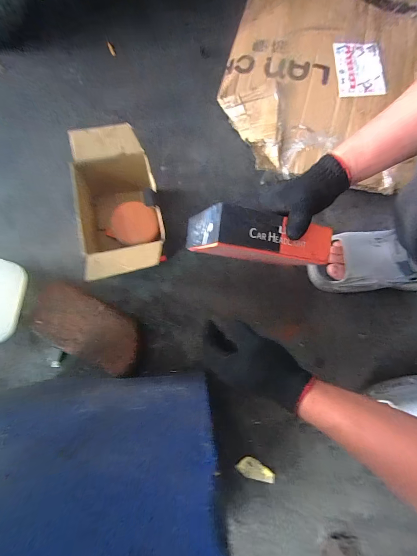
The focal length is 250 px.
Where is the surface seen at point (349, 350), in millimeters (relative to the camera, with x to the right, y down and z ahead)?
(297, 154, 536)

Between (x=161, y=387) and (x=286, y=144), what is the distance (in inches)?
22.81

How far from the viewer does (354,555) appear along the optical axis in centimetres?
46.1

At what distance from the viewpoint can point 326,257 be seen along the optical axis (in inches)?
14.22

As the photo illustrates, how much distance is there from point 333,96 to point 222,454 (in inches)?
31.97

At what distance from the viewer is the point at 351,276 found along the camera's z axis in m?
0.51

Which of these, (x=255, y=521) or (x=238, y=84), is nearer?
(x=255, y=521)

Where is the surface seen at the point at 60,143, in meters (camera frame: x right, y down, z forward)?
(-0.382, -0.346, 0.653)

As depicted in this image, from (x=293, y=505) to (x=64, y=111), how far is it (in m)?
1.03

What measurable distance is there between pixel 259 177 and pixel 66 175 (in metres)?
0.48

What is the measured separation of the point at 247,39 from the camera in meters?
0.64

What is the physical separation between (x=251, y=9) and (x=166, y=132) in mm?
410

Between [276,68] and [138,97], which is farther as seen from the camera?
[138,97]

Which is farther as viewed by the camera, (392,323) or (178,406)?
(392,323)

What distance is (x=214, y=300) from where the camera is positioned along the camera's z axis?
21.79 inches

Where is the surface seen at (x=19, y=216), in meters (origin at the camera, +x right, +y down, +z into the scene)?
(-0.448, -0.146, 0.602)

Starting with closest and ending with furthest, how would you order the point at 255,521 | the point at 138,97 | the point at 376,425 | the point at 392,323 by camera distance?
1. the point at 376,425
2. the point at 255,521
3. the point at 392,323
4. the point at 138,97

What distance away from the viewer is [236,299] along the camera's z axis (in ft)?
1.82

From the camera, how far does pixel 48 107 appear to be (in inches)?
25.86

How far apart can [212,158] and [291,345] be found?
1.580 ft

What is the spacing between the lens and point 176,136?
25.38 inches

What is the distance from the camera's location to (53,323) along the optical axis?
1.615 feet

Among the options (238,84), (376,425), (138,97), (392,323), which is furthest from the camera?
(138,97)
